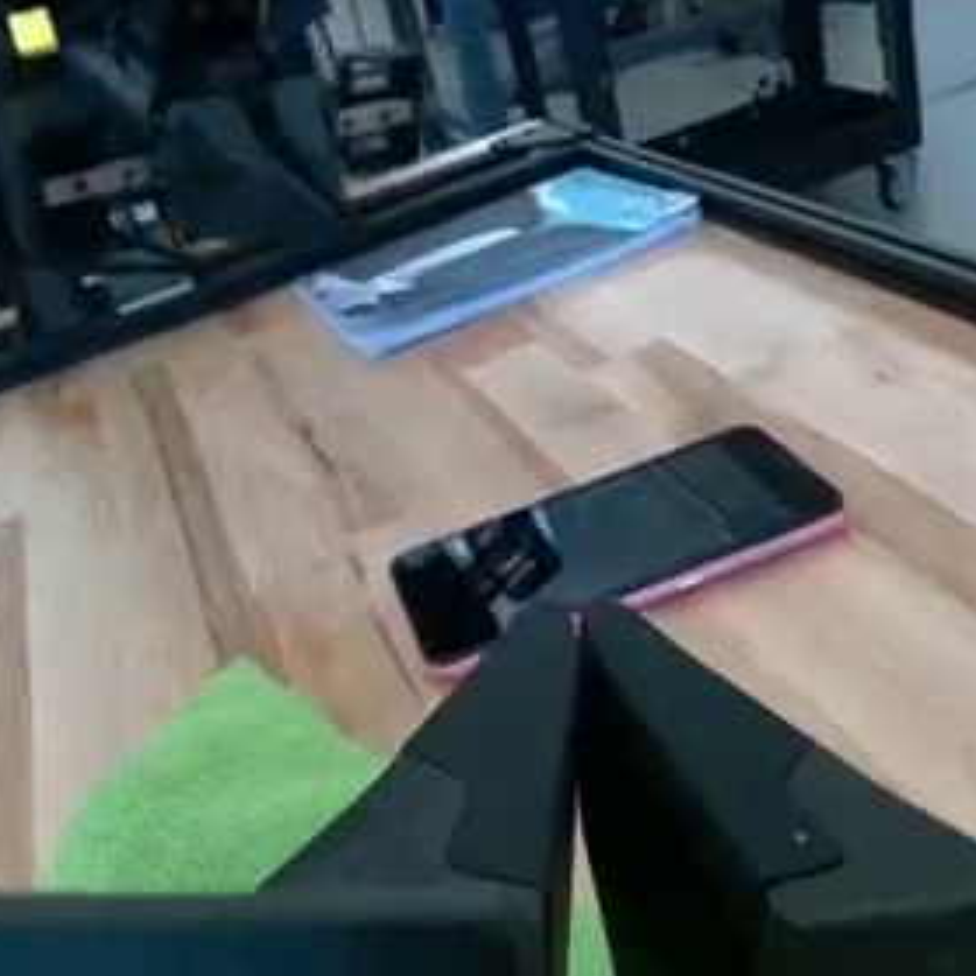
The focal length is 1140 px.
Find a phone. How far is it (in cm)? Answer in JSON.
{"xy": [715, 505], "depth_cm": 40.2}
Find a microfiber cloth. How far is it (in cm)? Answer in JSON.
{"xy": [243, 774], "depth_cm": 29.8}
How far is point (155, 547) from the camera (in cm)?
49.0
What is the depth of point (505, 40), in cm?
290.9
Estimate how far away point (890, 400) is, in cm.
44.9
